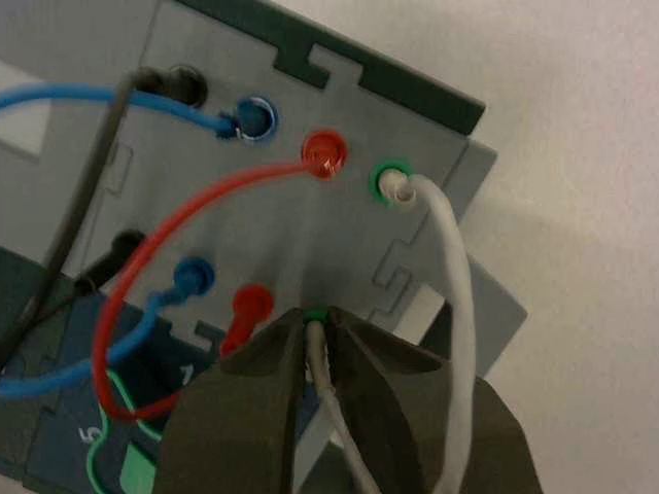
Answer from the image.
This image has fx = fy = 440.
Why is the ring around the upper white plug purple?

The ring is green, not purple.

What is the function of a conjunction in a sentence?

A conjunction joins words, phrases or clauses together.

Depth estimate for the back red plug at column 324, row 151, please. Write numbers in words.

Five inches.

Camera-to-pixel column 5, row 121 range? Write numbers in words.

Five inches.

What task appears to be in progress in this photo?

The gripper appears to be plugging in or unplugging a cable on a socket panel.

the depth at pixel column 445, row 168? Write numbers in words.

Five inches.

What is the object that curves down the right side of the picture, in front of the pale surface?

A white cable

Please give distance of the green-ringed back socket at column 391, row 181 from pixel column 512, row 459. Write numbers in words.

Three inches.

